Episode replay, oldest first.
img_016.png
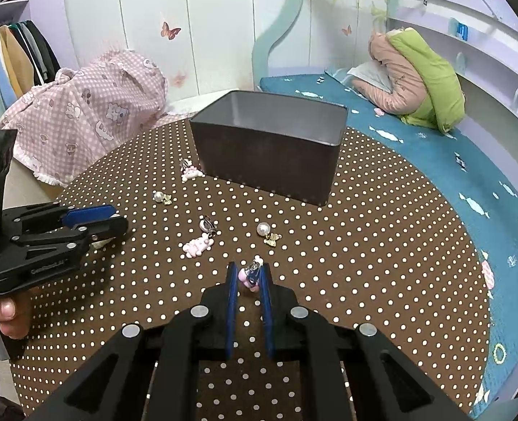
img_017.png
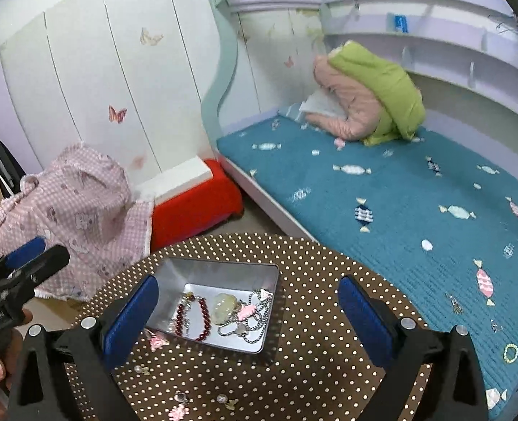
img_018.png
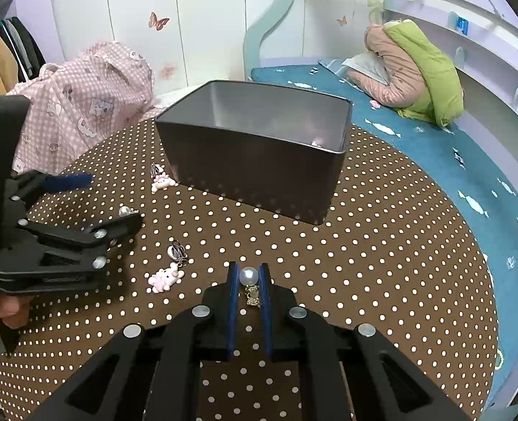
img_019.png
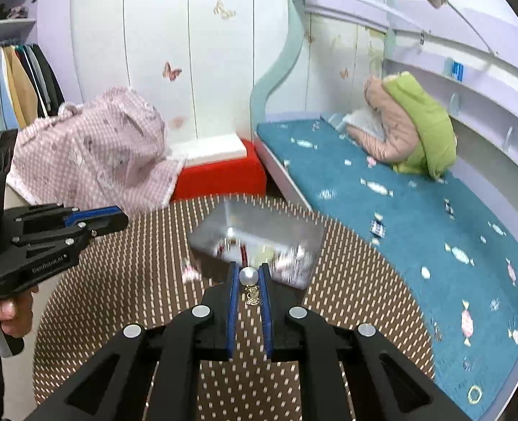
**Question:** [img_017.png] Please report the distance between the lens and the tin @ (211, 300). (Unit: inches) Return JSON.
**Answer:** {"answer_in": 10.7}

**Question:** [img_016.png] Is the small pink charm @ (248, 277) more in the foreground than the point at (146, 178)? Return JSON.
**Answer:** {"answer": true}

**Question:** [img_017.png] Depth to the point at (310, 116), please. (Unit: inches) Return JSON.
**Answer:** {"answer_in": 50.1}

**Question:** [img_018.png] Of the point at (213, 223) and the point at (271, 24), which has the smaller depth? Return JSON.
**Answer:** {"answer": "point at (213, 223)"}

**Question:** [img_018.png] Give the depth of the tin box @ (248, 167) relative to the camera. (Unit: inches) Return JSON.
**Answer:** {"answer_in": 6.0}

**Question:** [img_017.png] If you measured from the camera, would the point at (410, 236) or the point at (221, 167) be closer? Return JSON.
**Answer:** {"answer": "point at (410, 236)"}

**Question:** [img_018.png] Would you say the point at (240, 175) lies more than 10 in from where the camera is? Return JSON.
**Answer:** {"answer": false}

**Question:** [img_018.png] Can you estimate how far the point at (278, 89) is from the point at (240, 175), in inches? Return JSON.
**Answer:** {"answer_in": 3.8}

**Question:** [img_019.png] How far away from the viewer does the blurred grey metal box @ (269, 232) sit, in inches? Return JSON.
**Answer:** {"answer_in": 12.4}

